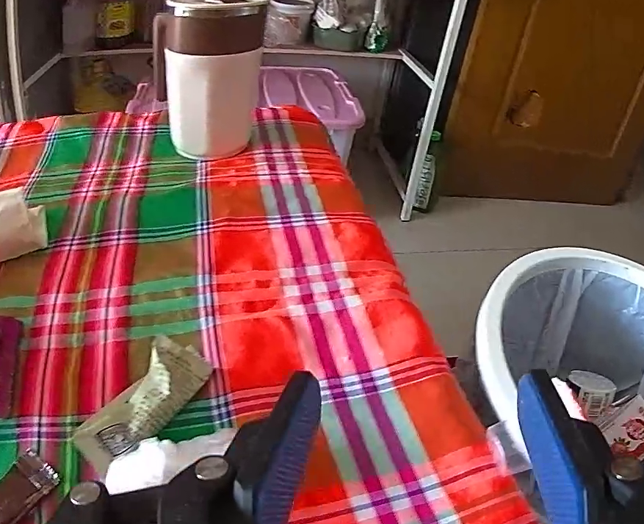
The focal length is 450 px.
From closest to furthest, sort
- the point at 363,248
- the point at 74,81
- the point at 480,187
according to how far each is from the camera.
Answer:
the point at 363,248, the point at 74,81, the point at 480,187

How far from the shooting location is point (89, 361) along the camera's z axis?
0.217 m

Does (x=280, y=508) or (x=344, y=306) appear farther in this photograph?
(x=344, y=306)

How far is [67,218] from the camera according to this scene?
30.2cm

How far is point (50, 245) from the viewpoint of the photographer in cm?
27.9

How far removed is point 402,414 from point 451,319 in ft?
2.618

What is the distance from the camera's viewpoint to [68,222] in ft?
0.984

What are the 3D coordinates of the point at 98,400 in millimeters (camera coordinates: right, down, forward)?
(-116, 67, 201)

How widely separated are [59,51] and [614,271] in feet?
4.271

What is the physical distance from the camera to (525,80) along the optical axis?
1.104m

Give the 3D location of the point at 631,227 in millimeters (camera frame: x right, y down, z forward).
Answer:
(1123, -131, 1372)

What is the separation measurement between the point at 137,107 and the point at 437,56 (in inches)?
28.97

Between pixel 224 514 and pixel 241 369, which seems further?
pixel 241 369

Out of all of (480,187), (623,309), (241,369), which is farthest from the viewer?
(480,187)

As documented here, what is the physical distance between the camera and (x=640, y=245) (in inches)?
50.49

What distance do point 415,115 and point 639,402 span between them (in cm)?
104.6

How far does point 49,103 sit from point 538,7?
4.352ft

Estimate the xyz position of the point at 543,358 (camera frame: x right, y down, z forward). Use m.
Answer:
(0.194, 0.087, 0.361)

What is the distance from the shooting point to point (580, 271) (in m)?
0.330

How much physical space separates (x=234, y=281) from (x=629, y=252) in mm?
1434

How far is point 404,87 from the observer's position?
1.248m

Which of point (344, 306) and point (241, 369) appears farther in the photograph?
point (344, 306)

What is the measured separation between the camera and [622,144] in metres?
1.269
